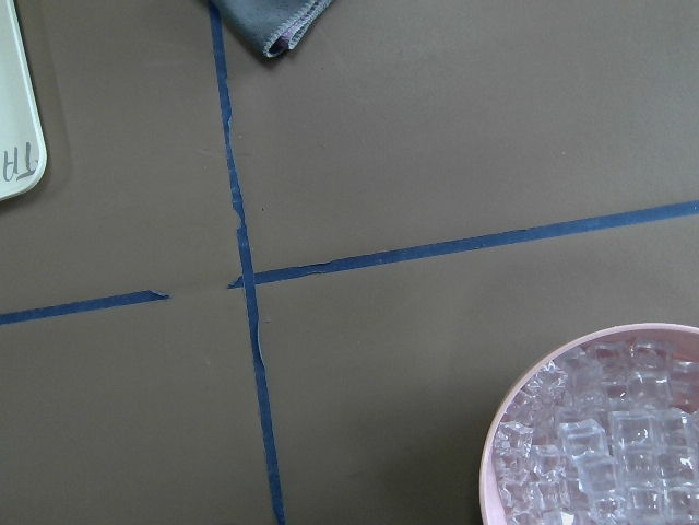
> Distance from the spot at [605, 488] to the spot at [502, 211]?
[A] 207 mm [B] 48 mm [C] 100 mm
[A]
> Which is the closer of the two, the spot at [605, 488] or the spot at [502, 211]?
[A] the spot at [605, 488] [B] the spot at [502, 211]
[A]
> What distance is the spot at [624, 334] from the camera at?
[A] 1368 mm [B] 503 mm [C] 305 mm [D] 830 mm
[C]
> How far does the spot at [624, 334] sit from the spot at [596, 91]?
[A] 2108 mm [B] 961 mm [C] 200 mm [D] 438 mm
[C]
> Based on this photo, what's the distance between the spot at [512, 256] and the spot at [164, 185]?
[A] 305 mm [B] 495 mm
[A]
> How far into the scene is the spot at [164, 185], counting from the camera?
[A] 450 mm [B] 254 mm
[A]
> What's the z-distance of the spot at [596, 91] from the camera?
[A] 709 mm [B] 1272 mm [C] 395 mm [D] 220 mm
[C]
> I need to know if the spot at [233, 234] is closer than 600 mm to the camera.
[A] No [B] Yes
[B]
